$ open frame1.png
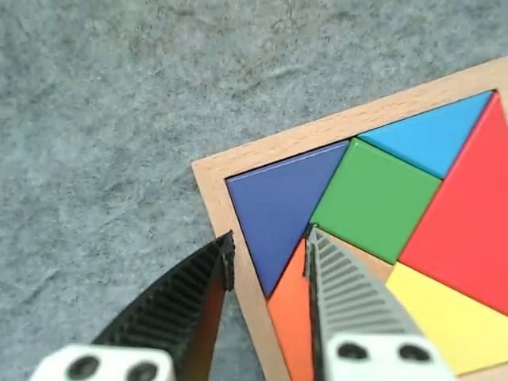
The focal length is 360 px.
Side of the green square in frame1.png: right.
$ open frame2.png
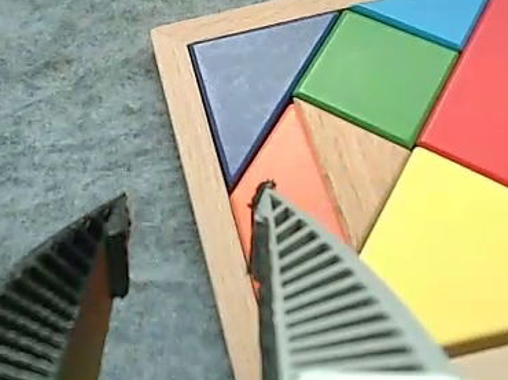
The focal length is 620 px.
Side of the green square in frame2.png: right.
